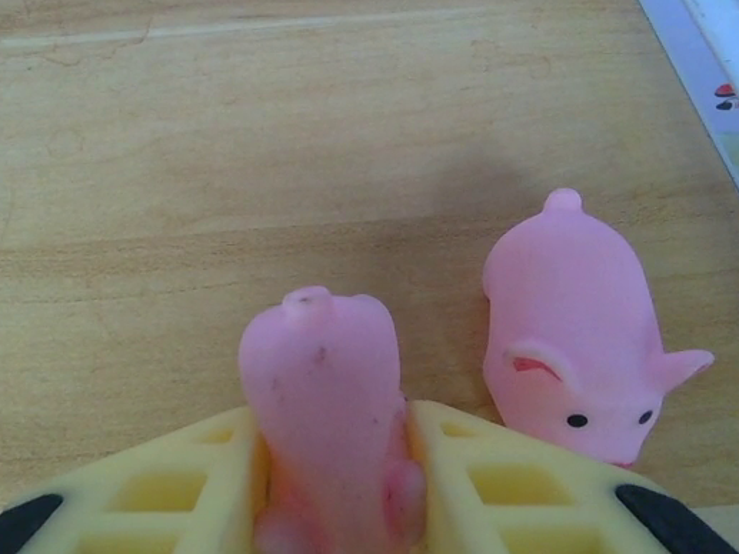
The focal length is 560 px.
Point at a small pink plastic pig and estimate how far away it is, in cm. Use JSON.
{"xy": [578, 369], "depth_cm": 8.8}
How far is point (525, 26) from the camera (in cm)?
16.5
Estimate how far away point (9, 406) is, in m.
0.112
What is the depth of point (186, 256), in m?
0.129
